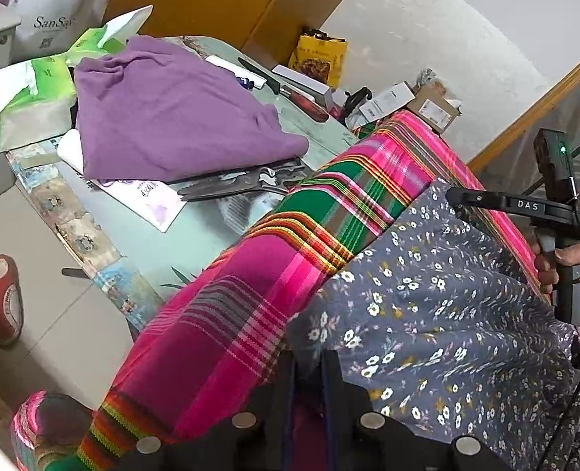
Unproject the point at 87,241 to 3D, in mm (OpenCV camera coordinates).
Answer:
(-177, -1, 228)

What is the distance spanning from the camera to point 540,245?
26.1cm

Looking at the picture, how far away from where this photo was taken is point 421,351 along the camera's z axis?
164mm

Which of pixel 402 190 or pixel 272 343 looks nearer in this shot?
pixel 272 343

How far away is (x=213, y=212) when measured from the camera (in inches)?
12.66

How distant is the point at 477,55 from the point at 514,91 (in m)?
0.23

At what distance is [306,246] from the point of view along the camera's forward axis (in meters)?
0.18

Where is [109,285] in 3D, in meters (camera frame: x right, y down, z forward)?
(-0.148, 0.036, 0.220)

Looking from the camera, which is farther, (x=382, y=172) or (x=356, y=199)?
(x=382, y=172)

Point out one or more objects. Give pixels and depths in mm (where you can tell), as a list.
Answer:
- grey floral garment (440,328): 190 mm
- folded purple garment (162,121): 312 mm
- pale green table (193,247): 285 mm
- red slipper (3,298)

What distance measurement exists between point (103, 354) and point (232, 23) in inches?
42.01

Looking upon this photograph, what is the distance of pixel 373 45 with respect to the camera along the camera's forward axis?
120.2 cm

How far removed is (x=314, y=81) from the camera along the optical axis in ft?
4.04

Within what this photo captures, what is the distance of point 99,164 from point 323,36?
4.243 ft

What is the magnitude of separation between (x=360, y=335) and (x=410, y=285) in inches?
2.53

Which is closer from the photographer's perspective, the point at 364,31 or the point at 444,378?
the point at 444,378

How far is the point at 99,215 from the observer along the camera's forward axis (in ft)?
0.82

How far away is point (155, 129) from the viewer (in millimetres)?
302
